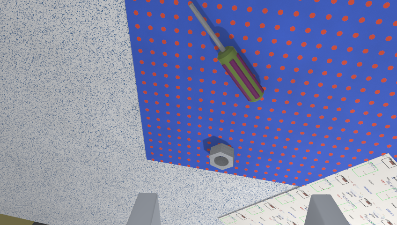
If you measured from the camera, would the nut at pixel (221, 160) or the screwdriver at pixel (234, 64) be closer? screwdriver
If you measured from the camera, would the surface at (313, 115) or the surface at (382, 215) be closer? surface at (313, 115)
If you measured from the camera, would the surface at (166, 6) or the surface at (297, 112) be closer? surface at (166, 6)
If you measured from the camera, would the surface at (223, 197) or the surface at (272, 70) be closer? surface at (272, 70)
